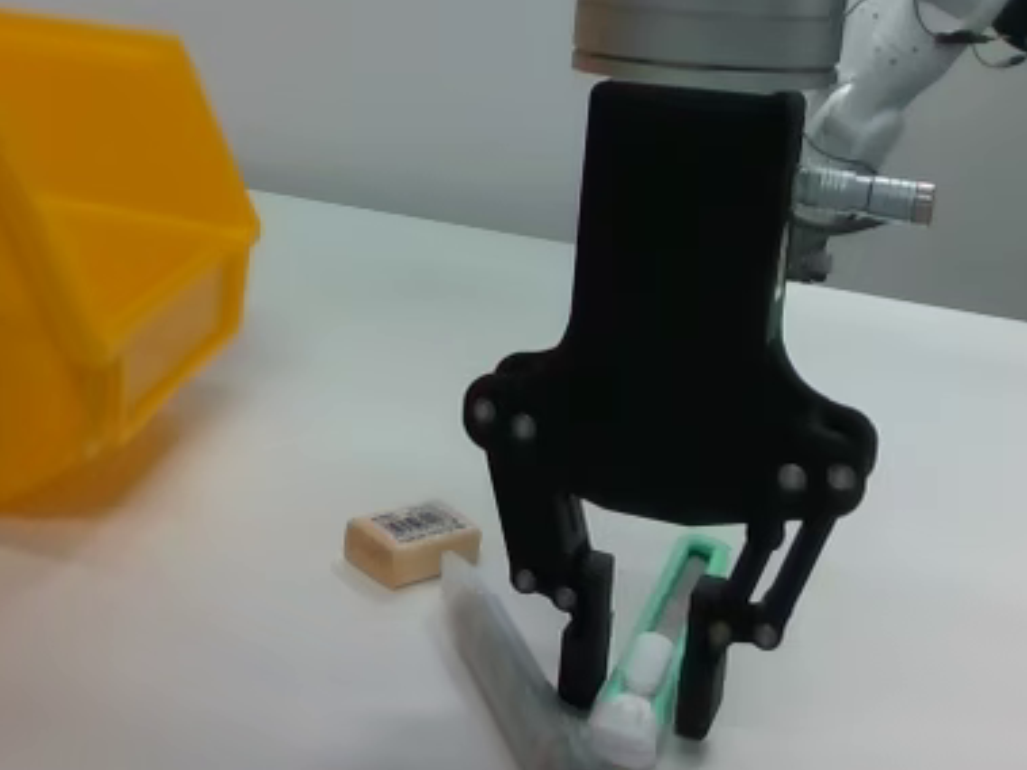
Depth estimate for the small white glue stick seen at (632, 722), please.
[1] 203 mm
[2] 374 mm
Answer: 2
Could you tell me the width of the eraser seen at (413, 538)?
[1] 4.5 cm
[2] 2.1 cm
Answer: 2
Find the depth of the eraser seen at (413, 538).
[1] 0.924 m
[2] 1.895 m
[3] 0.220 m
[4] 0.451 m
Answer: 4
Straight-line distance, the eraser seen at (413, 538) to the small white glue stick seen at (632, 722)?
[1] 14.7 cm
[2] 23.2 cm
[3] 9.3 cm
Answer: 3
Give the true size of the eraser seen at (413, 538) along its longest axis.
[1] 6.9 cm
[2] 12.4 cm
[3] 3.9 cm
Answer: 3
